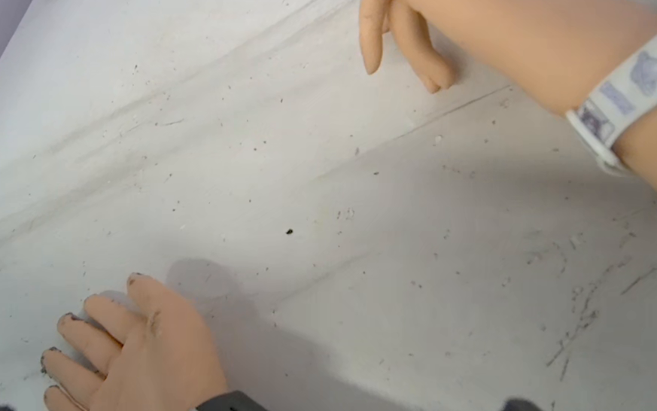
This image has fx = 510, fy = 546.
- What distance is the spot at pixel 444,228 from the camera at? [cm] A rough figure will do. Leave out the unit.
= 24
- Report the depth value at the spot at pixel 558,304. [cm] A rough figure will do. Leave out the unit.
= 21
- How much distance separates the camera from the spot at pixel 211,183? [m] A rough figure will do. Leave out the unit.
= 0.31
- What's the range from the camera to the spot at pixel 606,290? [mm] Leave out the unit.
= 206
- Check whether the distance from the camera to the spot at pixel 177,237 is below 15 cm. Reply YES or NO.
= NO
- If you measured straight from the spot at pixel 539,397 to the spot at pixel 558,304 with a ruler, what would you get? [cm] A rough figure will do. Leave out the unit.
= 3
